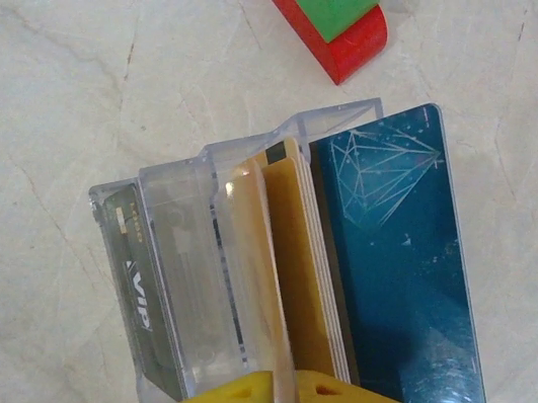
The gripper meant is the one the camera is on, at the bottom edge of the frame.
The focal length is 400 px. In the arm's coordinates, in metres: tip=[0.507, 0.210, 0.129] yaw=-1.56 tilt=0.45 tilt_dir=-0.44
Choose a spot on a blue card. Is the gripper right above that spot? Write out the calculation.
Blue card: at (382, 184)
Spot straight below the gripper: (256, 339)
Gap right in the picture ~ 0.028 m
Gap up in the picture ~ 0.050 m
Picture right, in the arm's axes = (cos(yaw), sin(yaw)) = (cos(-1.56), sin(-1.56)) = (0.011, -1.000)
Picture up, in the arm's axes = (-sin(yaw), cos(yaw)) = (1.000, 0.011)
Move = gap right * picture right + gap up * picture up = 0.028 * (0.011, -1.000) + 0.050 * (1.000, 0.011) = (0.050, -0.027) m
Target = tip + move = (0.507, 0.210) + (0.050, -0.027) = (0.557, 0.183) m
Length of the move = sqrt(0.050**2 + (-0.027)**2) = 0.057 m
Lined up (within 0.02 m)? 0.057 >= 0.02, so no
